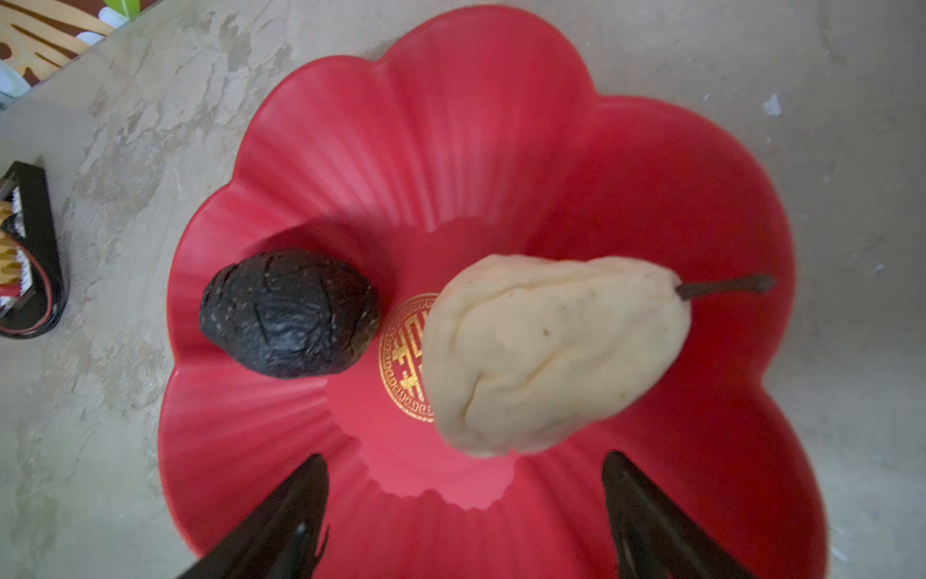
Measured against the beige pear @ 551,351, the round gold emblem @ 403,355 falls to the left in the image.
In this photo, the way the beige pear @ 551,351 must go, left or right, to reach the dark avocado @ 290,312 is left.
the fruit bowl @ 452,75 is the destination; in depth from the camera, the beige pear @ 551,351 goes farther
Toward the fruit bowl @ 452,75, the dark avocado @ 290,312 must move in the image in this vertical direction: up.
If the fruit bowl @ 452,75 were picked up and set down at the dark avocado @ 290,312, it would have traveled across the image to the left.
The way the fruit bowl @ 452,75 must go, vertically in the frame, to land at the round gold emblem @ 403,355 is down.
